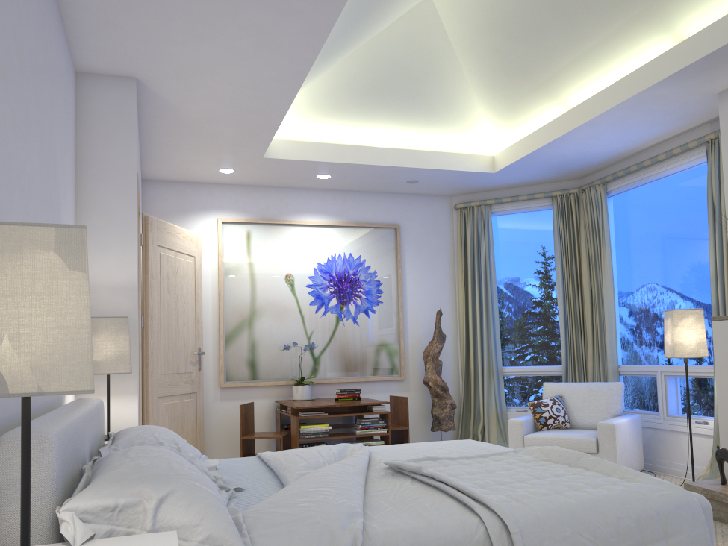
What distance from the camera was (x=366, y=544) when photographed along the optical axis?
1620mm

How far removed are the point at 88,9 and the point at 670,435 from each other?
4.64 metres

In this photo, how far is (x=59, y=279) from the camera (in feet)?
3.47

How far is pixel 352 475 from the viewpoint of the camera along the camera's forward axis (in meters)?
2.17

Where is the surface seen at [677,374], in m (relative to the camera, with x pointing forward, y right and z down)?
(4.85, 2.33, 0.76)

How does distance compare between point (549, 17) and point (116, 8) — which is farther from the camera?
point (549, 17)

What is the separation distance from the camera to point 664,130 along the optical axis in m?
4.75

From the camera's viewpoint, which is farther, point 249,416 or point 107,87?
point 249,416

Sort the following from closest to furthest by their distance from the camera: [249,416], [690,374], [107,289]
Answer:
[107,289] → [690,374] → [249,416]

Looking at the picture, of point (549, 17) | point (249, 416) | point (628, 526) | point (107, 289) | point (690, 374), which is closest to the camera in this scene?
point (628, 526)

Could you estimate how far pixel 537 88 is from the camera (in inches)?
192

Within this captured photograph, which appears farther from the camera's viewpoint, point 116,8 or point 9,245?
point 116,8

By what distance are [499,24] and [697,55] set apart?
135cm

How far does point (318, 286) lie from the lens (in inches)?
235

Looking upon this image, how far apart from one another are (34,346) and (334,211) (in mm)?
5154

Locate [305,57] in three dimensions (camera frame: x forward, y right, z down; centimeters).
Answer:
(347, -30, -111)

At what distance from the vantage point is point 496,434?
601 centimetres

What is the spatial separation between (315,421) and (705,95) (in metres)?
3.89

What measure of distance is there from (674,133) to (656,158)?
0.23m

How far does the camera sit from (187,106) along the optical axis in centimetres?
407

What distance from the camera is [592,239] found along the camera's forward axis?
5.74 m

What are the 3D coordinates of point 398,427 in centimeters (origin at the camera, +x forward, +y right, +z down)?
(548, 29, 129)

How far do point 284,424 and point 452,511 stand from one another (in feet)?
13.1
